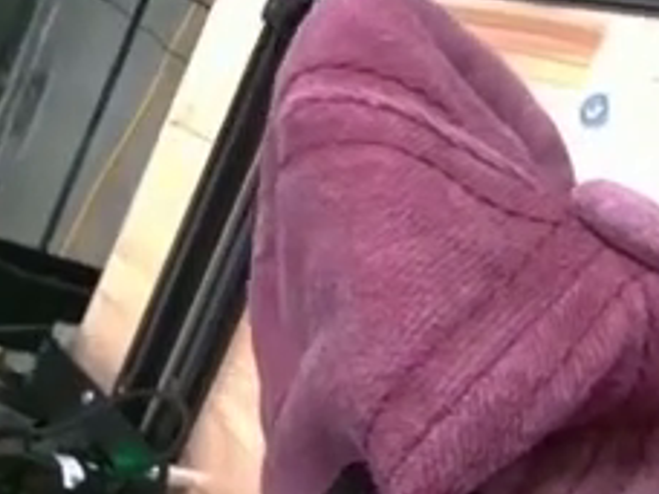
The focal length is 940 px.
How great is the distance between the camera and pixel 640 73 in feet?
1.313

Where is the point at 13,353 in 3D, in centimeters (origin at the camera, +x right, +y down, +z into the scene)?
(-25.4, 8.7, 74.5)

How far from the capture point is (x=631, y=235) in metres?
0.119

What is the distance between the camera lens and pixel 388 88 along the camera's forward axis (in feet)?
0.428

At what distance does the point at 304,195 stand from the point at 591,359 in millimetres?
42

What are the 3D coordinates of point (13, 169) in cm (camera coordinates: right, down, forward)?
(-102.1, -24.6, 305.1)

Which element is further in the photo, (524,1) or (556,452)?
(524,1)

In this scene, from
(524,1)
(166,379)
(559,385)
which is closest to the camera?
(559,385)

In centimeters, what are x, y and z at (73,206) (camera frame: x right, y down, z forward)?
(-71.7, -10.9, 264.8)

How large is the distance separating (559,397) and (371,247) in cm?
2.9

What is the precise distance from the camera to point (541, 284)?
113 millimetres

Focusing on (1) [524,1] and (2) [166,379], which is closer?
(1) [524,1]

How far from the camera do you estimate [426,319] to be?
10.9 centimetres

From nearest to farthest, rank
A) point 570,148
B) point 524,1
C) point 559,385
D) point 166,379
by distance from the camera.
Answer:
point 559,385, point 570,148, point 524,1, point 166,379

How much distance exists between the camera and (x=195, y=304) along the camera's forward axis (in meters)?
0.576

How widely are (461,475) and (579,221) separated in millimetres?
42

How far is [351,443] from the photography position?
0.339 ft

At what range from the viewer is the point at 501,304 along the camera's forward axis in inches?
4.36

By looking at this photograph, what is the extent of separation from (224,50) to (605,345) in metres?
0.584

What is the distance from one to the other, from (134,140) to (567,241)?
2455 millimetres

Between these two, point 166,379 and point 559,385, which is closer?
point 559,385

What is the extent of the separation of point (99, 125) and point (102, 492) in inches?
87.98

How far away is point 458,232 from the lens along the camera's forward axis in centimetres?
11.7
